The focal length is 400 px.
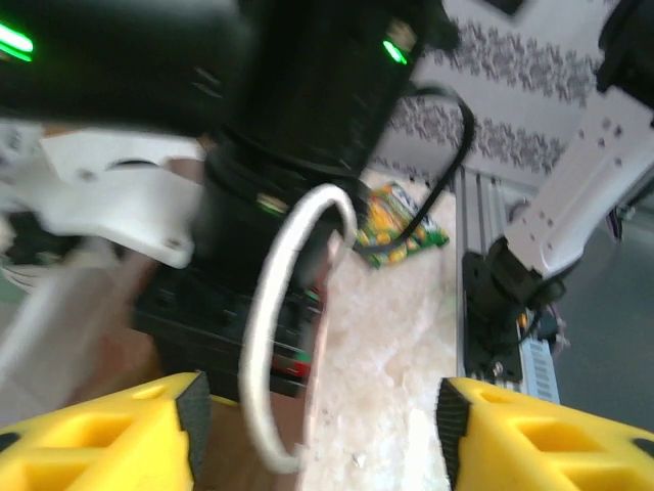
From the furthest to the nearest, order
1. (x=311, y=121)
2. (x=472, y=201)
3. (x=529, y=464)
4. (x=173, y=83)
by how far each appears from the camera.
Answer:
(x=472, y=201) > (x=311, y=121) > (x=173, y=83) > (x=529, y=464)

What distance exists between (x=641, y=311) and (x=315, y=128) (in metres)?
0.699

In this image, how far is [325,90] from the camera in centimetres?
10.7

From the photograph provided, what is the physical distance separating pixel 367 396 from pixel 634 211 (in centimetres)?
62.4

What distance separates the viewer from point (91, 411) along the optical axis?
0.237ft

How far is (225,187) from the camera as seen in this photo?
13.0cm

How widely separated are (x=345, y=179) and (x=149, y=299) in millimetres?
77

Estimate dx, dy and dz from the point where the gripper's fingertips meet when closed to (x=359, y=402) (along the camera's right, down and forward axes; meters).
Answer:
(0.042, 0.133, 0.344)

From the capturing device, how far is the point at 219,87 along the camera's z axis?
8.8 cm

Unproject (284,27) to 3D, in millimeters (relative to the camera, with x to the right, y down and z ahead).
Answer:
(-9, -57, 102)

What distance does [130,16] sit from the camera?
71 mm

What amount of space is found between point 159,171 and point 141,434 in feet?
0.445

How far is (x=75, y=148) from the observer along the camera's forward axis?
148mm

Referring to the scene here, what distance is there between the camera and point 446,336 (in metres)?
0.512

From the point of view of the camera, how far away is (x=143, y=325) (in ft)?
0.433

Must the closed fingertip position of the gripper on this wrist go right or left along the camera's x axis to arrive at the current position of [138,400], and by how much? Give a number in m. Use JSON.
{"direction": "left", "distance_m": 0.036}

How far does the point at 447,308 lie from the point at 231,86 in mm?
503

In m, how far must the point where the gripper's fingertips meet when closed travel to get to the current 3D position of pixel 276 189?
0.063

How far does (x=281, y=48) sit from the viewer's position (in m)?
0.105

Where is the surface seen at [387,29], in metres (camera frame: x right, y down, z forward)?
(0.017, -0.055, 0.101)

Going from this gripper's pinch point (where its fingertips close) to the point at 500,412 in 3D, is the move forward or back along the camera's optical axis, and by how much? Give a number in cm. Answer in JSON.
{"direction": "back", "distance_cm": 2.1}

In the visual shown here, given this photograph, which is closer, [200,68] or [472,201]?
[200,68]

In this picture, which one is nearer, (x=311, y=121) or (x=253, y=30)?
(x=253, y=30)

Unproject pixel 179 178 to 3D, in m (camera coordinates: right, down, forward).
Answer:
(-0.063, -0.031, 0.179)

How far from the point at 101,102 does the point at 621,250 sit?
82.4cm

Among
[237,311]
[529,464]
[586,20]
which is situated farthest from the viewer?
[586,20]
